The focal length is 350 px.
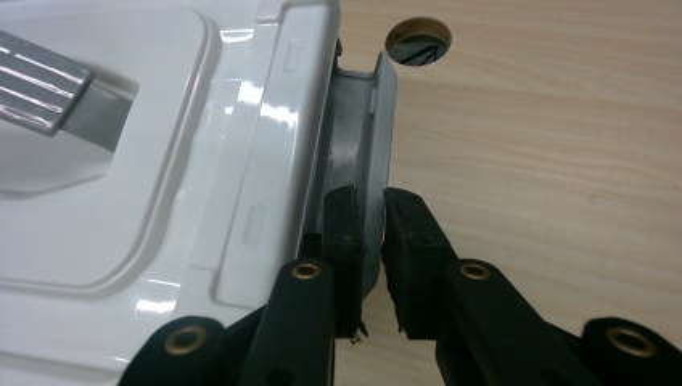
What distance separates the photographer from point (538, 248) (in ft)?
0.63

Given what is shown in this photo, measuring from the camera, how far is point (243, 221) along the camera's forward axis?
0.333 feet

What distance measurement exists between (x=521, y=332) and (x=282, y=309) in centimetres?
4.0

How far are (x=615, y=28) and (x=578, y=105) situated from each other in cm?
6.8

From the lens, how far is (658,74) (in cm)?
21.7

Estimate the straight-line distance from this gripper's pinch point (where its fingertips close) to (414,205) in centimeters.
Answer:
2.1

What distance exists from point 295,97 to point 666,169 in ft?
0.70

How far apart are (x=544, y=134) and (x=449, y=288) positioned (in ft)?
0.62

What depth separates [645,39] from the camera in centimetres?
22.8

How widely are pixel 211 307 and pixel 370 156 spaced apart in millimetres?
73

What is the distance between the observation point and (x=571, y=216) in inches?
7.66

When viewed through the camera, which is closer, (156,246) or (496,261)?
(156,246)

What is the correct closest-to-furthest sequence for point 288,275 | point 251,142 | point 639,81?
point 288,275
point 251,142
point 639,81

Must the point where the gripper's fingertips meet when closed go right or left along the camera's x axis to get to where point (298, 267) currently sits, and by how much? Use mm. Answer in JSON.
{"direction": "left", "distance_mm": 18}

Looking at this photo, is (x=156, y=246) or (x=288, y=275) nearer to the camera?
(x=288, y=275)

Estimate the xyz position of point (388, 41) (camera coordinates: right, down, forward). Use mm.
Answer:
(38, -121, 278)

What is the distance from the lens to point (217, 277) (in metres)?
0.10

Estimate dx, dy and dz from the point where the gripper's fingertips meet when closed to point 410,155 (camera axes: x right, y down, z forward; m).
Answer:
(0.038, -0.031, 0.119)

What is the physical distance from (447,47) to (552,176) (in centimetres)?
12.9

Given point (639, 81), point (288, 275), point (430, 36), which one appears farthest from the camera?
point (430, 36)

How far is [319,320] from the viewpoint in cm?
5.9

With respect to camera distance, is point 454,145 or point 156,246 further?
point 454,145

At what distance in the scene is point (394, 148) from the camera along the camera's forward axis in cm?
23.6

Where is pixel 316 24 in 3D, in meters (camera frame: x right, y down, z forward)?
(-0.009, -0.064, 0.133)

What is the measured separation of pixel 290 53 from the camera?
5.13 inches

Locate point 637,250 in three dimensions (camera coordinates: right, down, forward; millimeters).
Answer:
(156, 30, 182)

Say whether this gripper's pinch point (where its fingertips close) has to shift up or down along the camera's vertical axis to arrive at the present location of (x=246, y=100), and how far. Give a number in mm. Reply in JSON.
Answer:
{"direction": "up", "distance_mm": 41}
